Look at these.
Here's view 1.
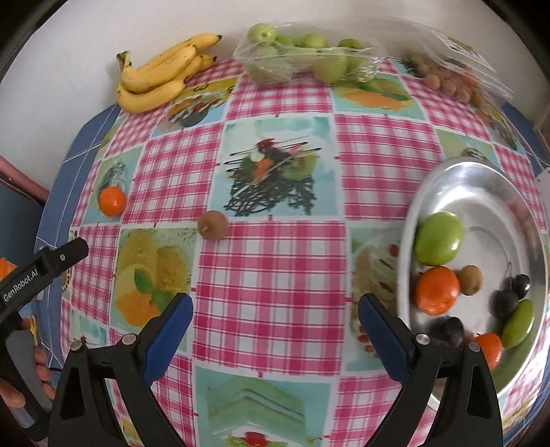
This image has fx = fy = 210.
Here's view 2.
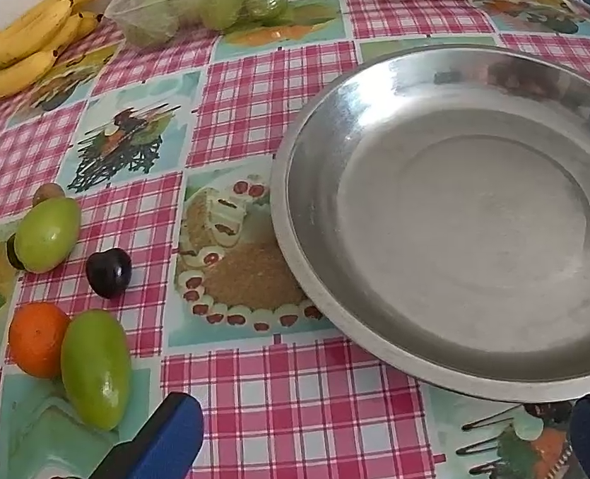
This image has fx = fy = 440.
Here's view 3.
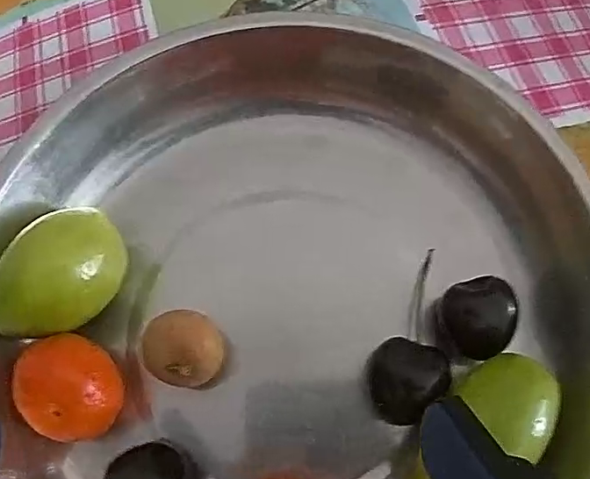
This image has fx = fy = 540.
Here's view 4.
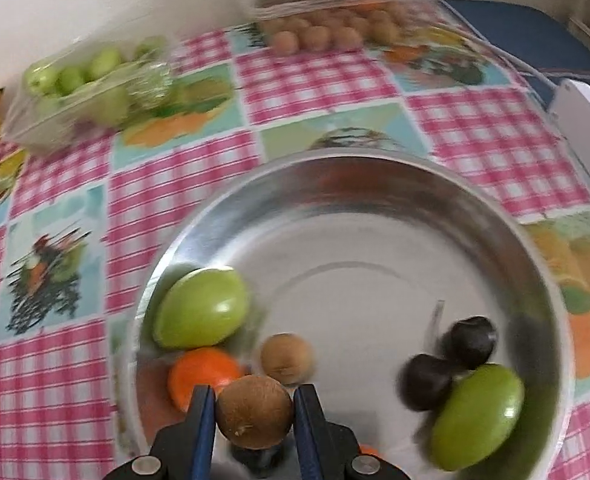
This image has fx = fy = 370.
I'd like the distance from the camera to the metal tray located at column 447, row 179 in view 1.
13.5 centimeters
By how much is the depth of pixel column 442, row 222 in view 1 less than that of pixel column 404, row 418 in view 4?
5.6 centimeters
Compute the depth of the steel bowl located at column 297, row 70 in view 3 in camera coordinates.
20.4 centimeters
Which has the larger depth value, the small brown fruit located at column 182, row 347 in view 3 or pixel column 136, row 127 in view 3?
Pixel column 136, row 127 in view 3
